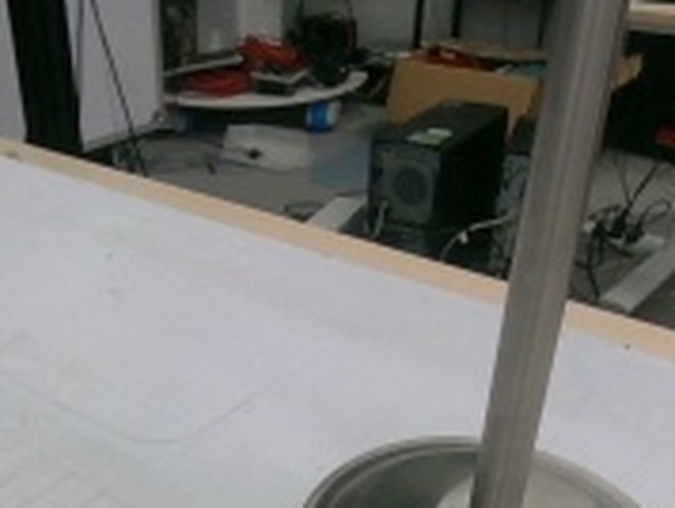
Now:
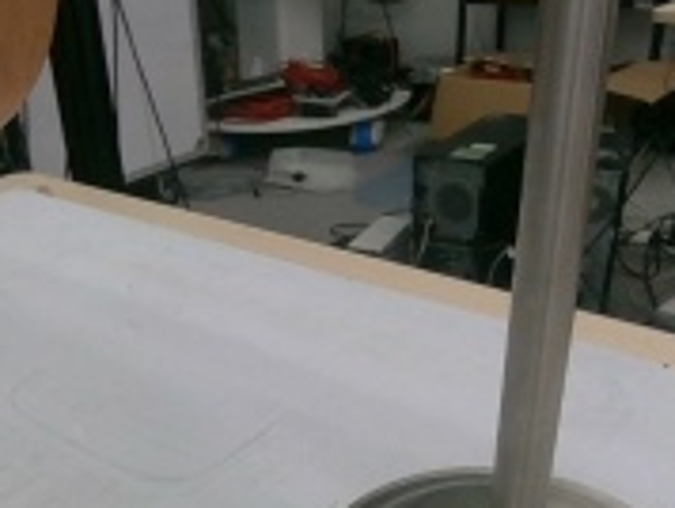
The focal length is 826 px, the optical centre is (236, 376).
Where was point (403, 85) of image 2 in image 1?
[360, 66]
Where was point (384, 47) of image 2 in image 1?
[343, 28]
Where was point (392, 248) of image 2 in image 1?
[347, 228]
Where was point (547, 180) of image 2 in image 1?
[554, 165]
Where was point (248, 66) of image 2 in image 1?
[206, 39]
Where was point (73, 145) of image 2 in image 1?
[32, 112]
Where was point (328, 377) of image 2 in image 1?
[309, 348]
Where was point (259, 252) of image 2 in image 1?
[235, 225]
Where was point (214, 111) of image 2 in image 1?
[171, 84]
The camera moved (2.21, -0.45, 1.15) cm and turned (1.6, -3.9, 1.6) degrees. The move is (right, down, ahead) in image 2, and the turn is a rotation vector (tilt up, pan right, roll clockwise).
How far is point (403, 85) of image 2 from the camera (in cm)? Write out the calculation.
Same point in image 1: (360, 66)
Lens distortion: small
Corrected for the turn = (360, 66) rotated by (-1.6, 3.9, -1.6) degrees = (408, 84)
Disparity in x = 408 − 403 = 5 px, too small to triangulate
Depth by eye ≈ 316.2 cm
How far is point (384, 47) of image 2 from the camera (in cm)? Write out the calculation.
Same point in image 1: (343, 28)
Lens distortion: small
Corrected for the turn = (343, 28) rotated by (-1.6, 3.9, -1.6) degrees = (390, 48)
Disparity in x = 390 − 384 = 6 px, too small to triangulate
Depth by eye ≈ 318.0 cm
